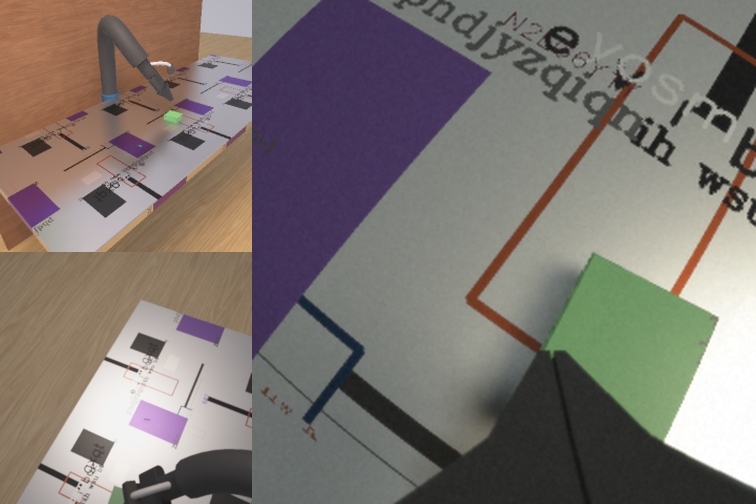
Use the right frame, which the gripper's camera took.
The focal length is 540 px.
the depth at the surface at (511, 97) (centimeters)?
21.5 cm
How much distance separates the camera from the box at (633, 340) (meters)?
0.165 m
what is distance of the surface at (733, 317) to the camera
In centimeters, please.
19.1 cm
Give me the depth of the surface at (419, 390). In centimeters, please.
18.3 cm
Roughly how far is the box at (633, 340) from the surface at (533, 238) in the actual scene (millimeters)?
55 mm
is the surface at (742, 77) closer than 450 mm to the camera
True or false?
true
